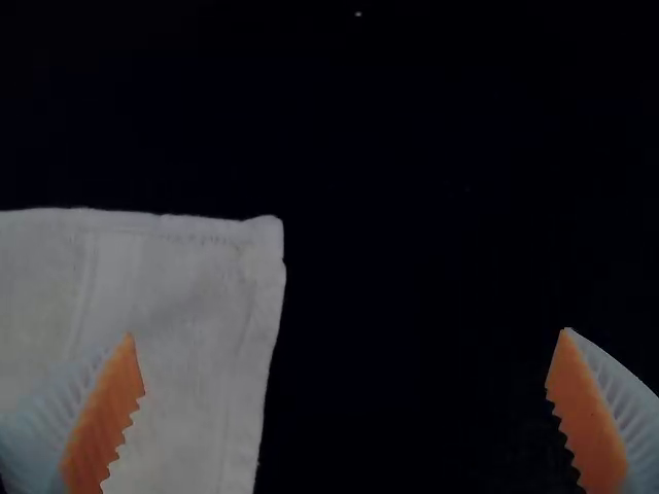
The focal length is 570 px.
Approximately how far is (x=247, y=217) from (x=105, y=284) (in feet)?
0.218

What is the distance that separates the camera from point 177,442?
207mm

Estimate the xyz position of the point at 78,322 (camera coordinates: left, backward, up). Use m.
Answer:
(0.108, -0.214, -0.027)

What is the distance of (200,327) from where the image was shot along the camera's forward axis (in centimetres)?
21.7

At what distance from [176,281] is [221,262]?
0.066ft

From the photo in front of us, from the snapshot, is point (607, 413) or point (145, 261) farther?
point (145, 261)

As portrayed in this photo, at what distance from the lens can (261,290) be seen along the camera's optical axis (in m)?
0.221

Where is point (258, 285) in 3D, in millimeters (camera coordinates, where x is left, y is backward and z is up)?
(30, -222, -11)

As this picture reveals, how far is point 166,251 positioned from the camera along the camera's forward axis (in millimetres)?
223

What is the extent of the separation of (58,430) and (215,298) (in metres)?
0.133

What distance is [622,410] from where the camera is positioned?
0.307 feet

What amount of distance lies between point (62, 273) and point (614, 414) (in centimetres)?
21.3

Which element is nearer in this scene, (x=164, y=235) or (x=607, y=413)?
(x=607, y=413)

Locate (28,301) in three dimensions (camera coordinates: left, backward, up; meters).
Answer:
(0.135, -0.215, -0.019)

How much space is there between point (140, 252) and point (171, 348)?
4.2 centimetres

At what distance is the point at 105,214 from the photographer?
22.5cm

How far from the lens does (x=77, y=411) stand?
93mm

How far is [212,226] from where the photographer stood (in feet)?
0.741

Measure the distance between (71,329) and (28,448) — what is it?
143 mm

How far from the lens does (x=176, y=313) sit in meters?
0.217

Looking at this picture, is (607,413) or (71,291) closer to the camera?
(607,413)
